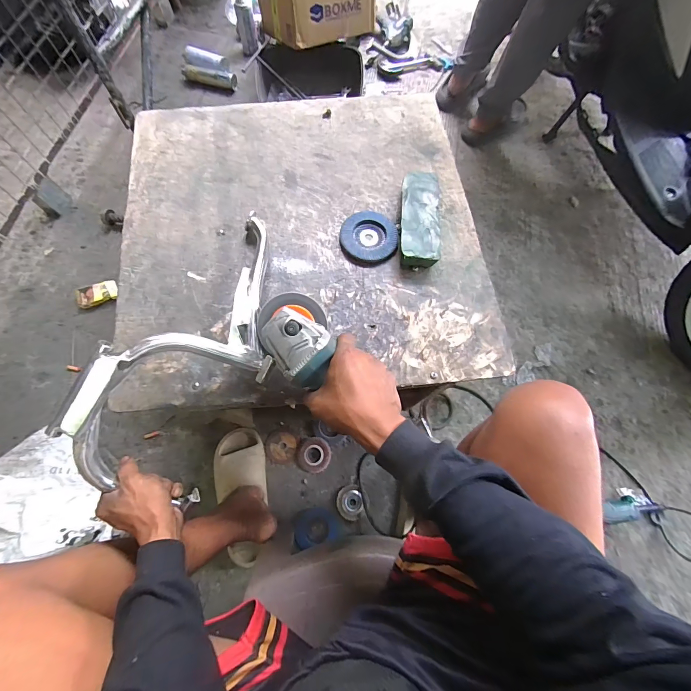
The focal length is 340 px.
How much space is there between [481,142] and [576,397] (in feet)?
4.28

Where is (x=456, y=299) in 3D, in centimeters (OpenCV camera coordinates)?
(18.0, -7.5, 55.1)

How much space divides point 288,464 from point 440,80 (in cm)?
165.8

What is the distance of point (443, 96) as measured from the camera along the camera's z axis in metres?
1.38

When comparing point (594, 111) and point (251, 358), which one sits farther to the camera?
point (594, 111)

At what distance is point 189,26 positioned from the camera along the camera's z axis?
1.62 m

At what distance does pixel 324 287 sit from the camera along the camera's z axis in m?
0.55

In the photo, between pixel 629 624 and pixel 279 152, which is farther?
pixel 279 152

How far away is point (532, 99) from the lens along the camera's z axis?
147.7cm

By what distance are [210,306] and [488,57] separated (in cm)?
143.2

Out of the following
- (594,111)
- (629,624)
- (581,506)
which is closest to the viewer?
(629,624)

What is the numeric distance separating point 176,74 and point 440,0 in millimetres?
1377

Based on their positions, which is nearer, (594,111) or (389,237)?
(389,237)

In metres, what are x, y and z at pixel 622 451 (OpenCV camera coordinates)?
(0.768, 0.294, 0.950)

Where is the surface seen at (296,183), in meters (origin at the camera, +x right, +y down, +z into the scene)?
(-0.091, -0.300, 0.618)

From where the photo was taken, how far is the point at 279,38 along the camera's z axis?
121.6cm

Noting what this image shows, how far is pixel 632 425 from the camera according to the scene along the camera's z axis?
967 mm

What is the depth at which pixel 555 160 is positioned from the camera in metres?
1.34

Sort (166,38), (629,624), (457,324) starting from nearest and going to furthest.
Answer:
(629,624)
(457,324)
(166,38)

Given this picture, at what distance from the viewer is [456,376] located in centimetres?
51.1

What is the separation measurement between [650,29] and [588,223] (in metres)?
0.52

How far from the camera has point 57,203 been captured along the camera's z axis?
3.616 feet

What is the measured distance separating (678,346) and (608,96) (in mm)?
764
